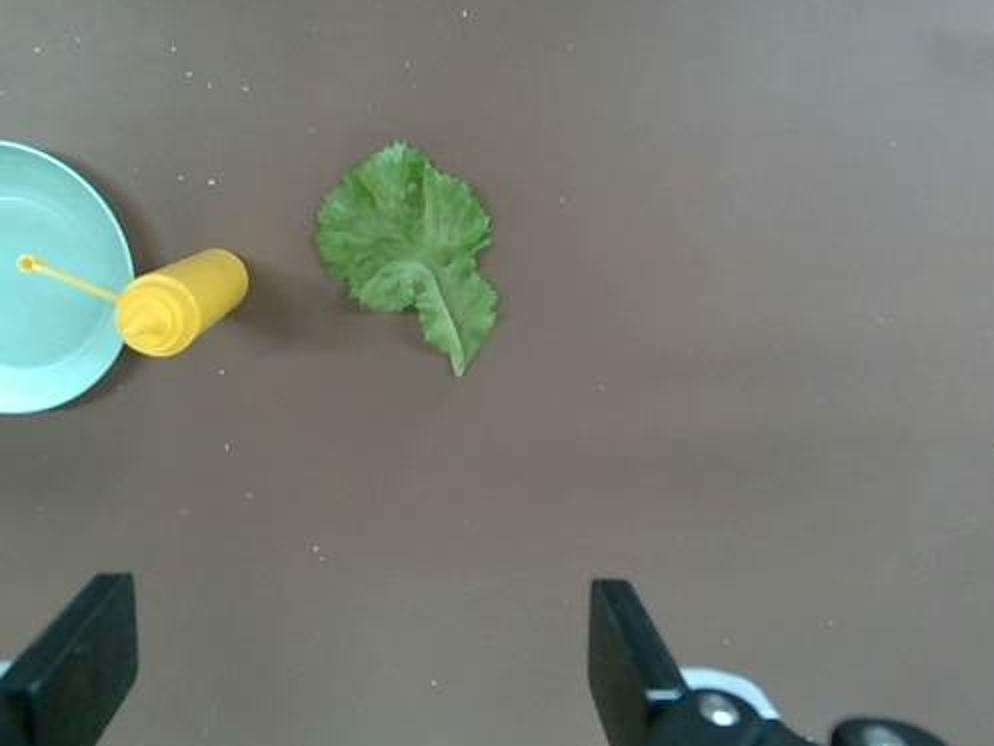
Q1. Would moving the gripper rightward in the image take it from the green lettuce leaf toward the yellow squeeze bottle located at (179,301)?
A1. no

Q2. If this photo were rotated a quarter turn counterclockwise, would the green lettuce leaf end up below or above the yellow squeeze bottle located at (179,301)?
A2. above

